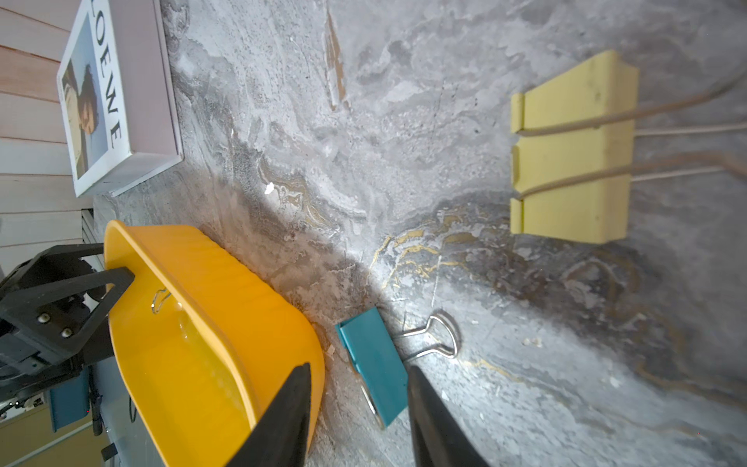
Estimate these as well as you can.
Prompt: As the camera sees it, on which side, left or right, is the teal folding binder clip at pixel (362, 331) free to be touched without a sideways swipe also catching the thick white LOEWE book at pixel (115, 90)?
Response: Right

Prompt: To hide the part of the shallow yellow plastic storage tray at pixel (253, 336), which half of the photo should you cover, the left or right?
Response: Left

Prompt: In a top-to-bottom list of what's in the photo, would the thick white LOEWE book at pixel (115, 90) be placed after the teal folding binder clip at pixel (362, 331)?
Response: No

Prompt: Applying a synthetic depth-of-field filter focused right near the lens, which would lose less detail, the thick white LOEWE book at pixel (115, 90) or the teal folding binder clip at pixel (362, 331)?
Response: The teal folding binder clip

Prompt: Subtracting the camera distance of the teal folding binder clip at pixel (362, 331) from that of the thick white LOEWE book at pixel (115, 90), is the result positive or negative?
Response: Positive

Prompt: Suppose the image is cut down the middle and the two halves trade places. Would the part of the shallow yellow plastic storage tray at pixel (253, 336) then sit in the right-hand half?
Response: Yes

